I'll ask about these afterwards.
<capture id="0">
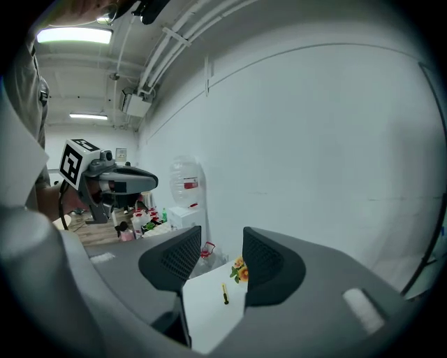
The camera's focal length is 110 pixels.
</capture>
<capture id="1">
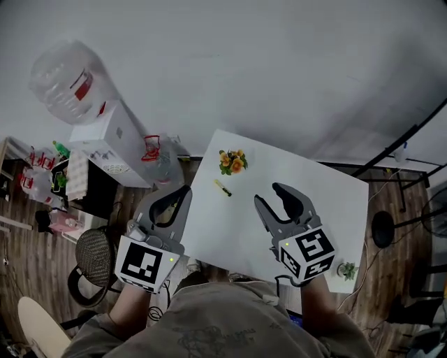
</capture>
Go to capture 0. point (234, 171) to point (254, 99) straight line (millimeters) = 571
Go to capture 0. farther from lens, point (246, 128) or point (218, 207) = point (218, 207)
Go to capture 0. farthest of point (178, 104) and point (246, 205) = point (178, 104)
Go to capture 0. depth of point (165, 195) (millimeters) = 1772
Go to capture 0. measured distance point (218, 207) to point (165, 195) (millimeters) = 1302
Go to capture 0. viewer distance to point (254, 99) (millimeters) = 661
